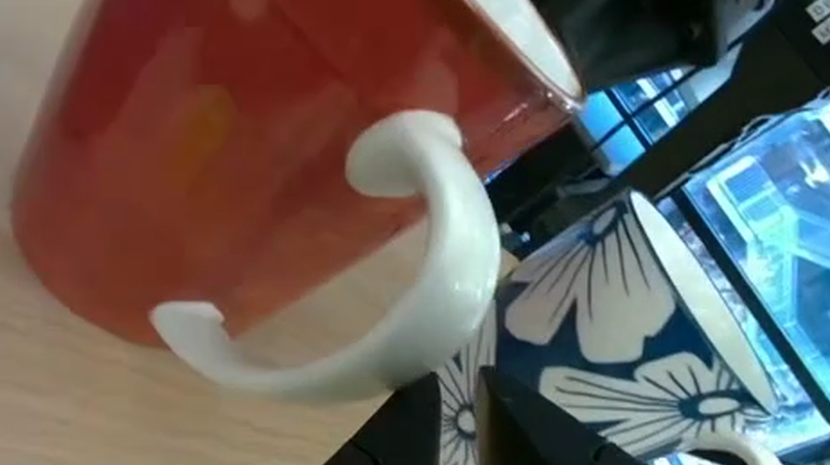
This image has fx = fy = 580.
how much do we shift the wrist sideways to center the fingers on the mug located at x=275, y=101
Close to 0.029 m to the left.
